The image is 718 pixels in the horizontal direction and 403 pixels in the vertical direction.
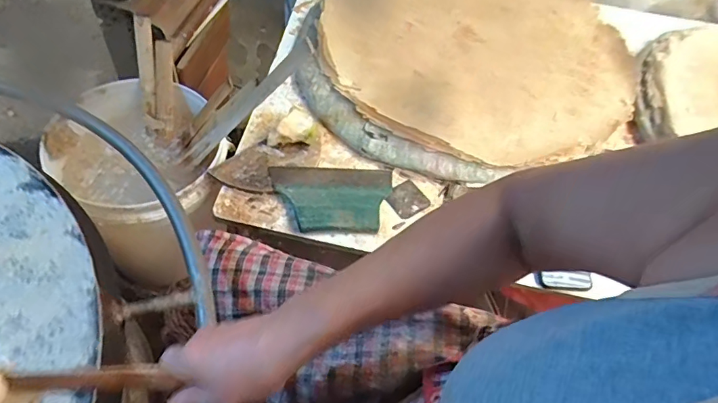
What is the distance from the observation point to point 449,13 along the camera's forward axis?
1.055m

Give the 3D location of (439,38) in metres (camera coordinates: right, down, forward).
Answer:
(0.163, -0.332, 0.991)

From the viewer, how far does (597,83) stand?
0.947 meters

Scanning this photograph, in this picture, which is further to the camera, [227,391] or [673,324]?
[227,391]

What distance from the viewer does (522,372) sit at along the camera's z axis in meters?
0.261

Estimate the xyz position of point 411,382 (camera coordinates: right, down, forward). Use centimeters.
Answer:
(5.4, 18.6, 50.0)

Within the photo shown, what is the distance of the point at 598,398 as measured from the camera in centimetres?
22.4

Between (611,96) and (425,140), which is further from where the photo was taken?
(611,96)

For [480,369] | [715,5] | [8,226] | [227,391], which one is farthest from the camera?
[715,5]

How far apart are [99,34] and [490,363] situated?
91.6cm

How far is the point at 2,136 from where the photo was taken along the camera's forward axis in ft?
3.000

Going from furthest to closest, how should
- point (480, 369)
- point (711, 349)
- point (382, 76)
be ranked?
point (382, 76), point (480, 369), point (711, 349)

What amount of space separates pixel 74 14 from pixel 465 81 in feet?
2.393

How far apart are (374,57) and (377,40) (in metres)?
0.057

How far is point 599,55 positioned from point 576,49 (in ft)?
0.144

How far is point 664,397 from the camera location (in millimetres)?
206

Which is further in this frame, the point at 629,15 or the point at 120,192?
the point at 629,15

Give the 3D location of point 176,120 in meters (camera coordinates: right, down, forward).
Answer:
(-0.345, -0.153, 0.892)

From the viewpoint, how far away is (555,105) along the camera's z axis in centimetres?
91.6

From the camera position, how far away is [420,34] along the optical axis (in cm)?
99.8

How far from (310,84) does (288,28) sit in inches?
7.04

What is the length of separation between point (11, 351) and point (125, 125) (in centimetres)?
53.6

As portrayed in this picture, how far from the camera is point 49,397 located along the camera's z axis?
0.396 m
